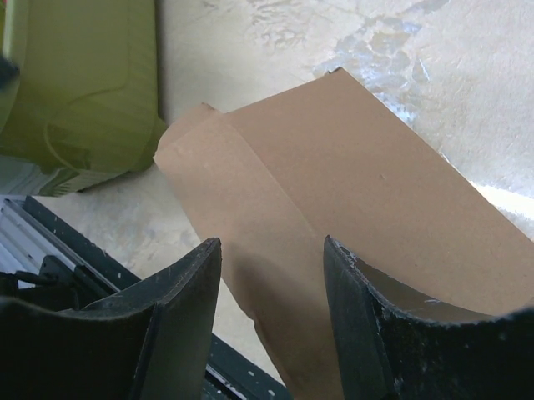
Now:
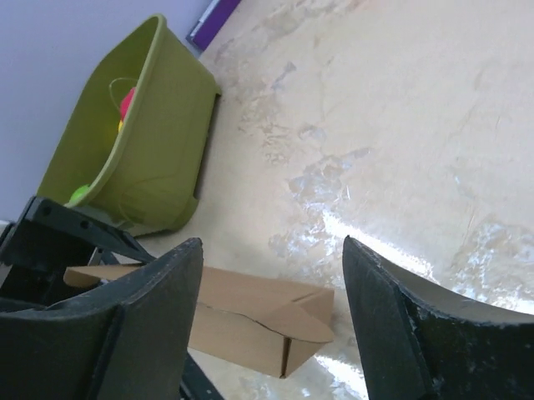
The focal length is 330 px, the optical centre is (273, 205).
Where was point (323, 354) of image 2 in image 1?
hidden
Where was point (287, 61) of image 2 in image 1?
out of view
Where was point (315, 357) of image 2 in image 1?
hidden
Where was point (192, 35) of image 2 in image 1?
out of view
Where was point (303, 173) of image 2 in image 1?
[334, 53]
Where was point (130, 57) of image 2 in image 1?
out of view
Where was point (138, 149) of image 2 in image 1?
[53, 43]
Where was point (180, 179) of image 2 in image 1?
[135, 92]
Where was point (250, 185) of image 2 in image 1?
[247, 86]
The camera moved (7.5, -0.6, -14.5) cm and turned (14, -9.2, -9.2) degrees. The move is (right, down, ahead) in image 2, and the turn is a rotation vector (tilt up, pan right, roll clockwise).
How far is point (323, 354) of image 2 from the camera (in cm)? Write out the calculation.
Same point in image 1: hidden, so can't triangulate
Depth ≈ 32.4 cm
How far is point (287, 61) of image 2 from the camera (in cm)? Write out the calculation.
Same point in image 1: out of view, so can't triangulate
Depth ≈ 56.6 cm
